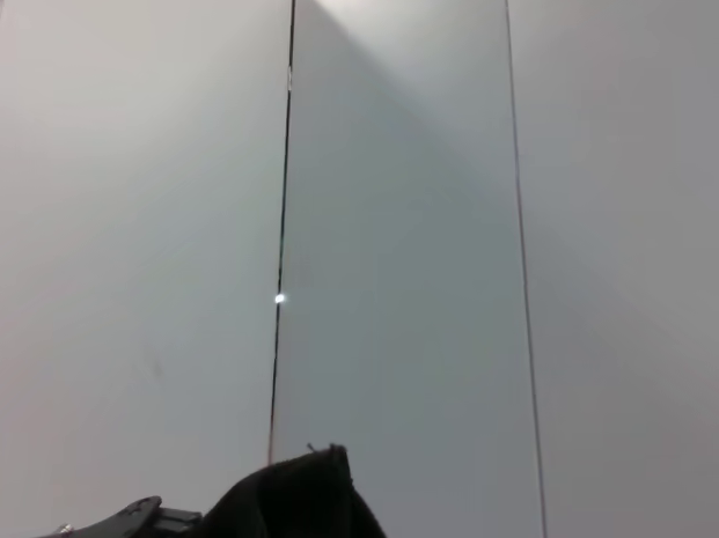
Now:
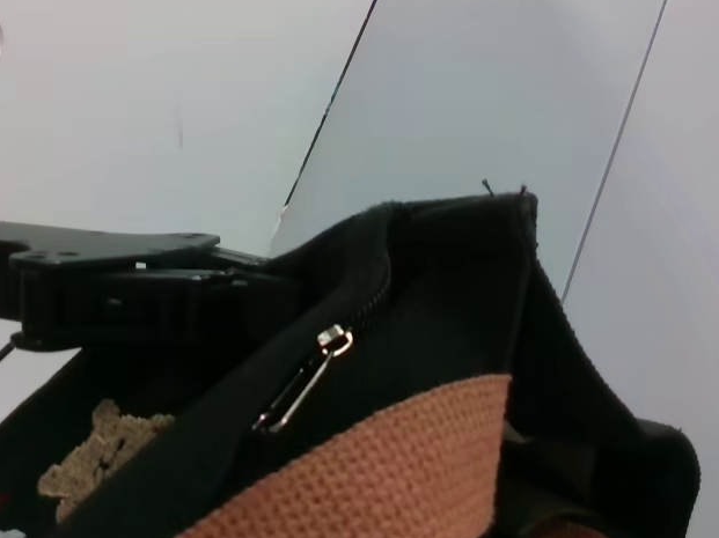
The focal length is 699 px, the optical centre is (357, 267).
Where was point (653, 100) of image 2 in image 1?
[527, 180]
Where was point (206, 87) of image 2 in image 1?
[154, 316]
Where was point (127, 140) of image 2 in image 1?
[101, 393]
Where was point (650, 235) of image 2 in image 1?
[574, 296]
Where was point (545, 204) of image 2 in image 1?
[478, 302]
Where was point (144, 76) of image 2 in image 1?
[96, 332]
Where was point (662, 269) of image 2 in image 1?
[597, 322]
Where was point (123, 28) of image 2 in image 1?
[63, 300]
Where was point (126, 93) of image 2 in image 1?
[86, 352]
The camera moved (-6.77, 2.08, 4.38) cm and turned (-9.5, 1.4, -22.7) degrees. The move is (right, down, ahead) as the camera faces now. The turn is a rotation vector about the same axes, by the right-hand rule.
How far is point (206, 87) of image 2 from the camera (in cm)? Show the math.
Same point in image 1: (154, 316)
Lens distortion: small
With the camera's turn undone = (154, 316) rotated by (9.5, -1.4, 22.7) degrees = (153, 115)
Disparity in x = 153 - 206 = -53 px
Pixels from centre = 153 - 357 = -204 px
Depth = (focal length · move right - pixels from centre · move ahead) / disparity = (699 · (-6.77) - (-204) · 4.38) / (-53) = (-4732.23 - (-893.52)) / (-53) = -3838.71 / (-53) = 72.4 cm
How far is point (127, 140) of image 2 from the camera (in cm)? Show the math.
Same point in image 1: (101, 393)
Lens distortion: small
With the camera's turn undone = (101, 393) rotated by (9.5, -1.4, 22.7) degrees = (77, 167)
Disparity in x = 77 - 127 = -50 px
Pixels from centre = 77 - 357 = -280 px
Depth = (focal length · move right - pixels from centre · move ahead) / disparity = (699 · (-6.77) - (-280) · 4.38) / (-50) = (-4732.23 - (-1226.4)) / (-50) = -3505.83 / (-50) = 70.1 cm
